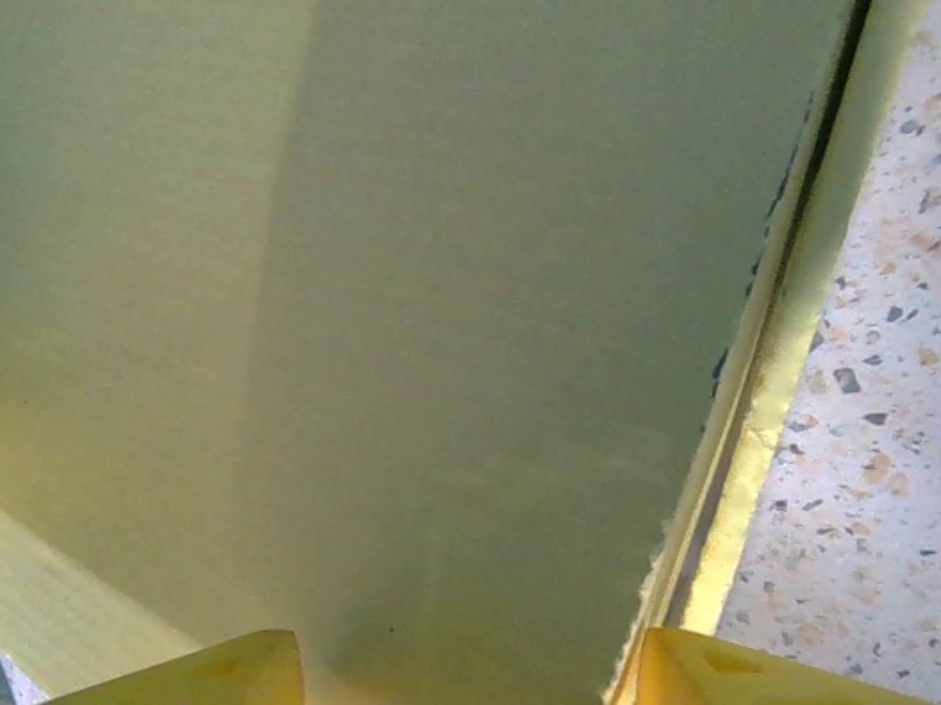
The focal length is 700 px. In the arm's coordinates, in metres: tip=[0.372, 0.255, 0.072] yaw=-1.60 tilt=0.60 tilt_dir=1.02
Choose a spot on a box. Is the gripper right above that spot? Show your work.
Box: at (318, 298)
Going straight down, the gripper lands at: (468, 664)
Error right in the image ~ -0.029 m
Error up in the image ~ 0.048 m
Image right, in the arm's axes = (cos(yaw), sin(yaw)) = (cos(-1.60), sin(-1.60)) = (-0.029, -1.000)
Image up, in the arm's axes = (-sin(yaw), cos(yaw)) = (1.000, -0.029)
Move = error right * image right + error up * image up = -0.029 * (-0.029, -1.000) + 0.048 * (1.000, -0.029) = (0.049, 0.028) m
New position = tip + move = (0.372, 0.255) + (0.049, 0.028) = (0.421, 0.283) m
Distance to move = sqrt(0.049**2 + 0.028**2) = 0.056 m
Lined up (within 0.02 m)? 0.056 >= 0.02, so no
